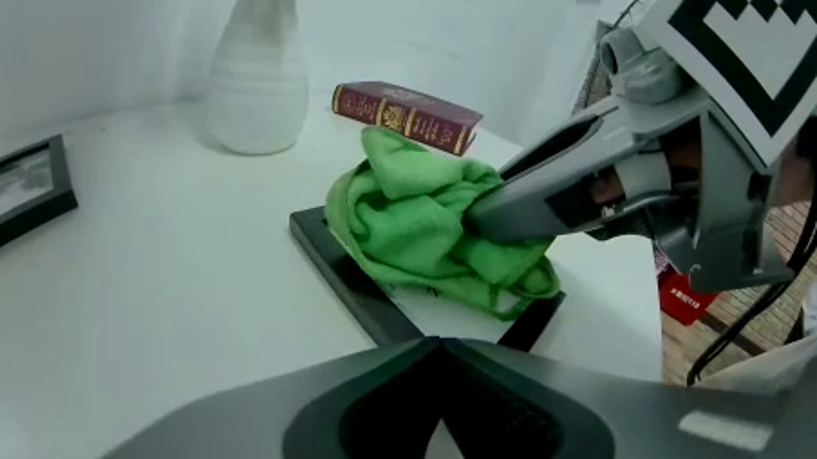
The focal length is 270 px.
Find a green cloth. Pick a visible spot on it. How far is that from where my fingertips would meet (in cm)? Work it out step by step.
Where the fingertips would meet: pixel (452, 337), depth ≈ 11.0 cm
Green cloth: pixel (398, 208), depth ≈ 14.2 cm
Ahead = object depth − fingertip depth = 14.2 − 11.0 = 3.2 cm
Right of the fingertips ≈ -2.7 cm
Down from the fingertips ≈ -5.5 cm
Distance = √(ahead² + right² + down²) = √(3.2² + (-2.7)² + (-5.5)²) = 6.9 cm
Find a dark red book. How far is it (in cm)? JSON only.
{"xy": [434, 121], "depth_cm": 37.3}
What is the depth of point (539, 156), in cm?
16.4
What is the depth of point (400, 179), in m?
0.138
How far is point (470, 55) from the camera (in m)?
0.810
